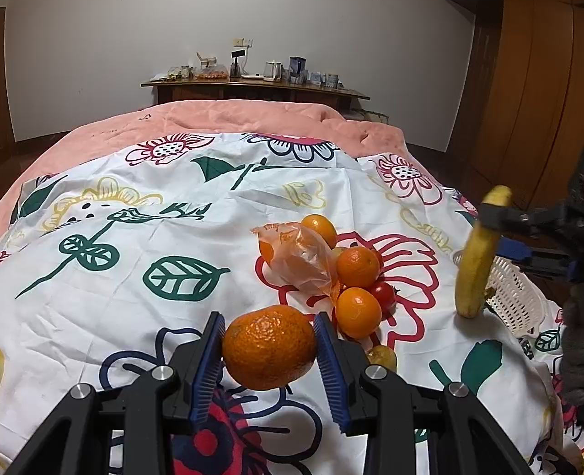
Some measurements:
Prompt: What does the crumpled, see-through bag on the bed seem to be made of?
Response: It seems to be made of thin plastic.

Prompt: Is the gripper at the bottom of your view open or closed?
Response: Closed around a round orange item

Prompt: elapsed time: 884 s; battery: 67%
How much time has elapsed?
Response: 884 s

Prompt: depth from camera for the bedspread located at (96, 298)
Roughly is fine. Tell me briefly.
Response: That's 6 inches.

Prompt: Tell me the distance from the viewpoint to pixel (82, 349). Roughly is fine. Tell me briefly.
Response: The depth is 5 inches.

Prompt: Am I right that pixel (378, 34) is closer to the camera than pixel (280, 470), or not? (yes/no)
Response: No.

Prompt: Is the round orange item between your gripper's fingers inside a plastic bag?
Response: No, it isn't.

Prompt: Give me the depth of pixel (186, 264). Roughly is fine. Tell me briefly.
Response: Close to 8 inches.

